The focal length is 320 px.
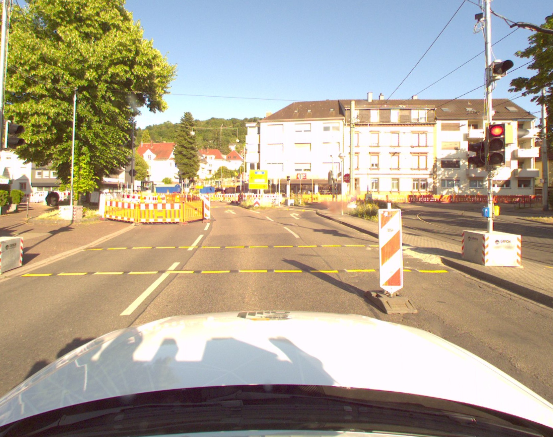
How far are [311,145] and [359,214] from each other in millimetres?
32051

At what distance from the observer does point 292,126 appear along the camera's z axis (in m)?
48.3

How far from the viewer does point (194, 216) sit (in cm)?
1599

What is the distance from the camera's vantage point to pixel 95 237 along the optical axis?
10.8 m

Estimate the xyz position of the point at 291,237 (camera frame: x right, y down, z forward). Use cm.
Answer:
(46, 58, 1085)

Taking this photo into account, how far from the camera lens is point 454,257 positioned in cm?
725

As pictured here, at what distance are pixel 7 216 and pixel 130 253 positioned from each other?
14106 mm

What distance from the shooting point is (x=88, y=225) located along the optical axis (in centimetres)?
1362

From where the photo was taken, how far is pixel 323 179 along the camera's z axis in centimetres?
4674

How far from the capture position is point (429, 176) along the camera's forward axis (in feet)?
157

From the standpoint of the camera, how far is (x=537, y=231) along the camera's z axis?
1423 centimetres

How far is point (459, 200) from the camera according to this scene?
141 ft

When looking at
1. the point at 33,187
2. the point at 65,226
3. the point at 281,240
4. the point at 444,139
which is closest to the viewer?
the point at 281,240

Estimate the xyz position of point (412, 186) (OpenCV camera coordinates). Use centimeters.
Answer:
(1961, -477, 4780)

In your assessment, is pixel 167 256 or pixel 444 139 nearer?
pixel 167 256

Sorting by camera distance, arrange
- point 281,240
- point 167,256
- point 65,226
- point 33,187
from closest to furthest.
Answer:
point 167,256, point 281,240, point 65,226, point 33,187

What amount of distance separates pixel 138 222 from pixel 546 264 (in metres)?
14.5

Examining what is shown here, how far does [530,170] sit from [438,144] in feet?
41.6

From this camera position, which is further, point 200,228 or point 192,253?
point 200,228

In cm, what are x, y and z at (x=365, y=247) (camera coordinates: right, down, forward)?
(238, 74, 895)

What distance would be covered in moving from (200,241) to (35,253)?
14.0 feet

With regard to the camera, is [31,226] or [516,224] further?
[516,224]

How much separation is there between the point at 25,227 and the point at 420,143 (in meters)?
48.0
